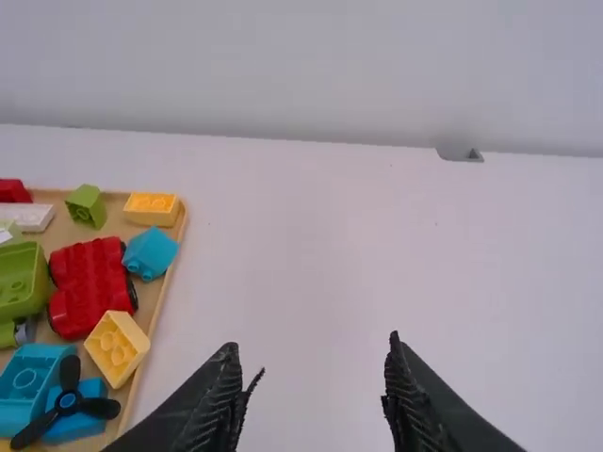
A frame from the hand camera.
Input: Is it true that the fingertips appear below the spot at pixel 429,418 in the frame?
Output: No.
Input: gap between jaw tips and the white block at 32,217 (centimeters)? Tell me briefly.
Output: Approximately 39.3 centimetres.
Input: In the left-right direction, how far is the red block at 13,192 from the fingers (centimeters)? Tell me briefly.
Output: Just about 30.5 centimetres to the left.
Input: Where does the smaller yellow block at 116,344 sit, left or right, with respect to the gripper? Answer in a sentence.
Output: For the smaller yellow block at 116,344, it's left.
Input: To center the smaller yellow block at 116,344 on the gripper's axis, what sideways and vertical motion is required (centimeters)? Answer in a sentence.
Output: Move the gripper 14.1 centimetres to the left and 11.9 centimetres down.
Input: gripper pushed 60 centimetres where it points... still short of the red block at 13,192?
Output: no
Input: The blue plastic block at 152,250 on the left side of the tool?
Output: yes
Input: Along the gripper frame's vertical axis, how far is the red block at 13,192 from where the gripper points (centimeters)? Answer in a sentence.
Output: For the arm to point straight at the red block at 13,192, its up/down shift in the gripper's frame is 5.8 centimetres down.
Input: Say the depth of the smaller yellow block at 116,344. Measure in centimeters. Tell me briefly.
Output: Somewhere near 26.6 centimetres.
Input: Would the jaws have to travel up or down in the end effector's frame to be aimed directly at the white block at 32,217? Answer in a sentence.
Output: In the tool frame, pointing straight at the white block at 32,217 requires the gripper to move down.
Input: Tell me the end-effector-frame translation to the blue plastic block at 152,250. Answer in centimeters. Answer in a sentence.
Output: Measured from the fingertips in the gripper frame, the blue plastic block at 152,250 lies 14.1 centimetres to the left, 8.8 centimetres down and 21.6 centimetres forward.
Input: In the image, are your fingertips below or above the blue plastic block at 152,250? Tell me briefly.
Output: In the image, the fingertips are below the blue plastic block at 152,250.
